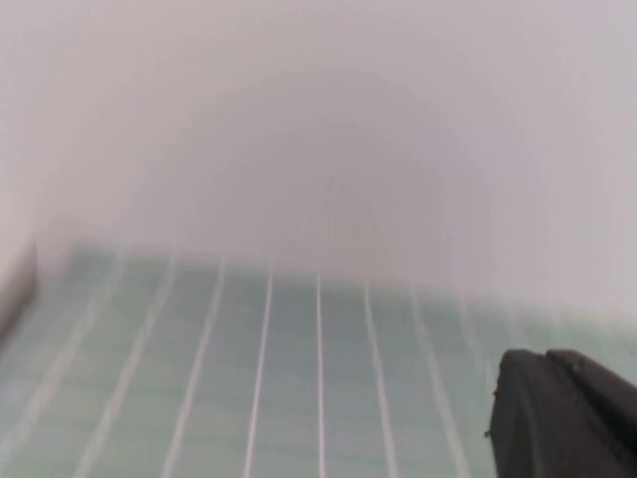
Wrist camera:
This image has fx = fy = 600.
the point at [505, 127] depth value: 54 centimeters.
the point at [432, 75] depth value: 52 centimeters.
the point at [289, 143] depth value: 55 centimeters.
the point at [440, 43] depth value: 51 centimeters.
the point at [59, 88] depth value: 54 centimeters.
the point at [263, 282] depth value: 62 centimeters.
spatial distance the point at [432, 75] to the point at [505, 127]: 8 centimeters.
